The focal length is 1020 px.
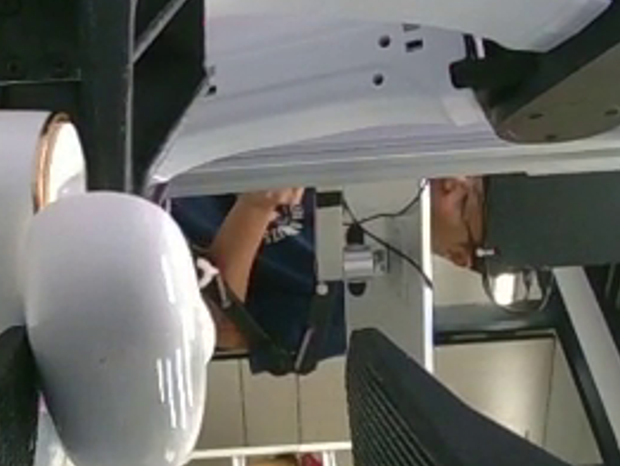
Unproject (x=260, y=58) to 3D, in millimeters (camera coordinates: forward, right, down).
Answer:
(506, -26, -87)

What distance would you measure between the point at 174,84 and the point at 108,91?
0.052m

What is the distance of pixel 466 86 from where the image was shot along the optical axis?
0.468 m

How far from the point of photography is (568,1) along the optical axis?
1.296ft

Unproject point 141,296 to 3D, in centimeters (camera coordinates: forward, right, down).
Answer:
(12.2, -2.1, 0.8)

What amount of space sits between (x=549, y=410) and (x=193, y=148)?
15.682 feet

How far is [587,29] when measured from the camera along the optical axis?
0.408 meters

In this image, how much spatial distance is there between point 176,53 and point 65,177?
2.98 inches

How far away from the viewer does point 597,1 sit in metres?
0.397

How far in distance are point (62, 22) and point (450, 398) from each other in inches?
5.39

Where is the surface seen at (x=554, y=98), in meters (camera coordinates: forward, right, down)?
(0.440, 0.101, -0.057)

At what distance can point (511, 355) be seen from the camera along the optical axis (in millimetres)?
5040

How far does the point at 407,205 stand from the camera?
116.9cm

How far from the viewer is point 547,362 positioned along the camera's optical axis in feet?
16.543

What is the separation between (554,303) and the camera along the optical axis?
500.2 centimetres

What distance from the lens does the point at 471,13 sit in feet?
1.307
